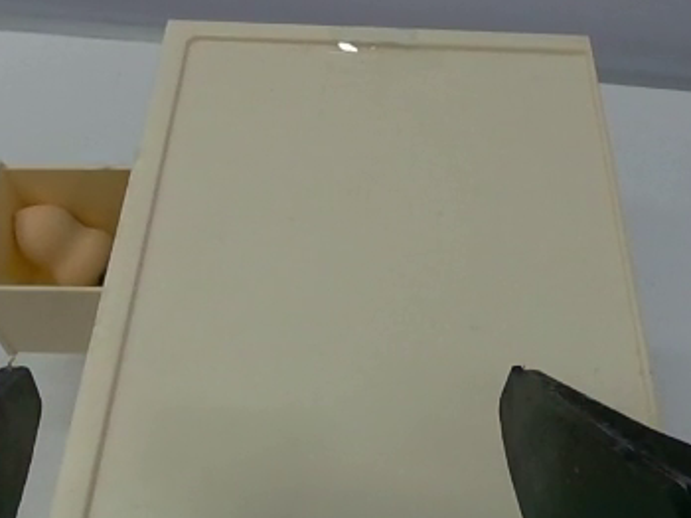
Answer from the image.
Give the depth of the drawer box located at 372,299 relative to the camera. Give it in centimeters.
About 25.0 cm
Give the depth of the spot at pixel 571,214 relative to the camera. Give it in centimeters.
About 27.1 cm
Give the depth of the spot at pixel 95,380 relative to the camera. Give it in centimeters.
About 22.8 cm
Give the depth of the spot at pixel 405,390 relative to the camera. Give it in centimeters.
About 23.3 cm
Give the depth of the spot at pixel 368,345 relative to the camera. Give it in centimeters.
About 24.1 cm
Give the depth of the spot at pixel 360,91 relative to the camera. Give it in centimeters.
About 29.9 cm
